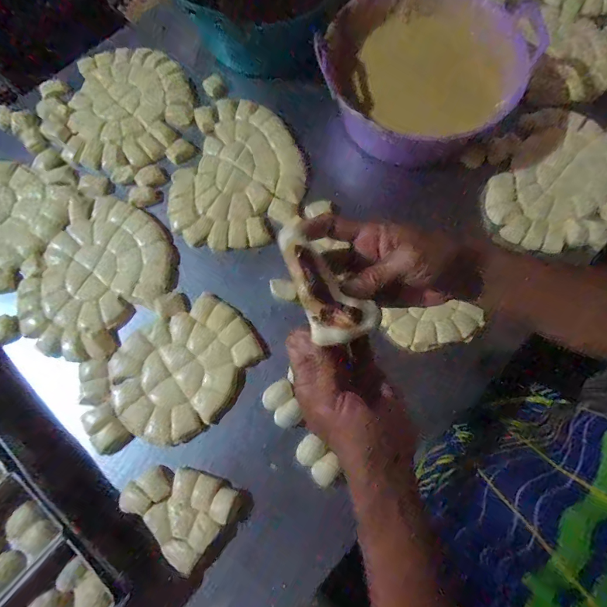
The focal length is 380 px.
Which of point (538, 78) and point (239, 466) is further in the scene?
point (538, 78)

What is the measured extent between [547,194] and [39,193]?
0.799 m

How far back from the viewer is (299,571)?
460 mm

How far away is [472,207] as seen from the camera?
58.8 centimetres

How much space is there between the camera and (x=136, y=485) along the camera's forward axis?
48.2 cm

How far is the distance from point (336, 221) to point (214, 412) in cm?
32.7

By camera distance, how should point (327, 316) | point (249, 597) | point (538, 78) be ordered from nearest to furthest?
point (327, 316)
point (249, 597)
point (538, 78)

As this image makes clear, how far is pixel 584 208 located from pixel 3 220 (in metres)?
0.899

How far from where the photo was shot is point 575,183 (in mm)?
596

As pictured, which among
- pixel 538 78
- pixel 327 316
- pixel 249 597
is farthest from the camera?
pixel 538 78

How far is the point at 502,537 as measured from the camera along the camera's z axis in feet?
0.863

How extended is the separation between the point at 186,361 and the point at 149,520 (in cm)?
19.9

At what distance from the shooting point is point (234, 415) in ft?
1.694

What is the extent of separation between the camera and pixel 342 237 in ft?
1.047

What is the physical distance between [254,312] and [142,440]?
0.747 ft

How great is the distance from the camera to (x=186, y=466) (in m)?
0.496

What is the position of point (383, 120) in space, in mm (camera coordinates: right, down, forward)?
(146, -331, 683)

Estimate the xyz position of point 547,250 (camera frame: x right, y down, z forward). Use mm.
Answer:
(366, -80, 566)

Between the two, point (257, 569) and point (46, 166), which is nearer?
point (257, 569)

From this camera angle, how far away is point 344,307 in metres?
0.293

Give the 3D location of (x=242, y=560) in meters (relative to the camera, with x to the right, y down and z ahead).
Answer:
(-0.075, 0.317, 0.465)

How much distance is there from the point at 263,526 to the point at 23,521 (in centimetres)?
28.9

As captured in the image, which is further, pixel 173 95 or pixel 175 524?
pixel 173 95
